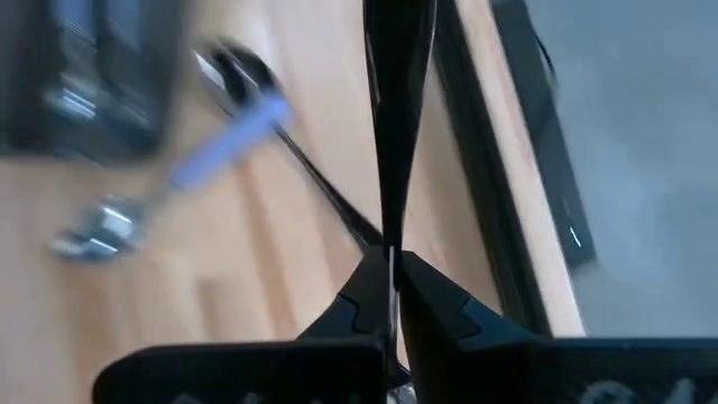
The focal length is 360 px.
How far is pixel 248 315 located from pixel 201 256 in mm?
49

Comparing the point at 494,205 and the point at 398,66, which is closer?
the point at 398,66

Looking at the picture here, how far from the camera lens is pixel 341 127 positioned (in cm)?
23.3

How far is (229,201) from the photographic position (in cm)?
23.4

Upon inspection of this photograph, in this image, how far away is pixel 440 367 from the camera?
0.07m

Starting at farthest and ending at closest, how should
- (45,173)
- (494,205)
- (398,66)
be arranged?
(45,173) > (494,205) > (398,66)

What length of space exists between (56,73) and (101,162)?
0.07 meters

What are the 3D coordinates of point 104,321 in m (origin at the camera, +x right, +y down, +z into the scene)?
(-0.171, 0.078, 0.235)

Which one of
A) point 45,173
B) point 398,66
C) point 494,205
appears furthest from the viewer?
point 45,173

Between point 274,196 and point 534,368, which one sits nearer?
point 534,368

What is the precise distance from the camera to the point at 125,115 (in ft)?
0.77

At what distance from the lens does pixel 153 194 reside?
0.778 feet

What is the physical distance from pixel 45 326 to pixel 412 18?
300 mm

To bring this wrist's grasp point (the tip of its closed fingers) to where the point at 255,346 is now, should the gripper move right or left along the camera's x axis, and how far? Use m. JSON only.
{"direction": "left", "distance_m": 0.021}

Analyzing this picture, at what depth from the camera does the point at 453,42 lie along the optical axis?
0.22m

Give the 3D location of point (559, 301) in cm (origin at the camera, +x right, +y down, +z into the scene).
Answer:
(11.3, 5.9, 21.2)

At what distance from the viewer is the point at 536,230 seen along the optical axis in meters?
0.22

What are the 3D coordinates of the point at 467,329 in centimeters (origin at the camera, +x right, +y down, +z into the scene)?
(1.7, 2.2, 6.2)

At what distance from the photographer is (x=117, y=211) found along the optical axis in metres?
0.23

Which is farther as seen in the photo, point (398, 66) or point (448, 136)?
point (448, 136)

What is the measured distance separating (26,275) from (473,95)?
31.3 centimetres

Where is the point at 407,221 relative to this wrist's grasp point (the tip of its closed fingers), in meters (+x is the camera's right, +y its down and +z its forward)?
(0.016, -0.006, 0.119)

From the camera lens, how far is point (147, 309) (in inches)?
9.22

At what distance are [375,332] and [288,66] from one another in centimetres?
21.4

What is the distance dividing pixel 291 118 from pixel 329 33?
61 millimetres

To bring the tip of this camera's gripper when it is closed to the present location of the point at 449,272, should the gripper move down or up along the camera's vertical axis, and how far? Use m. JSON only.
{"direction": "down", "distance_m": 0.025}

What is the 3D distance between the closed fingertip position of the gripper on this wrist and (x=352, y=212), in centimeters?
12.3
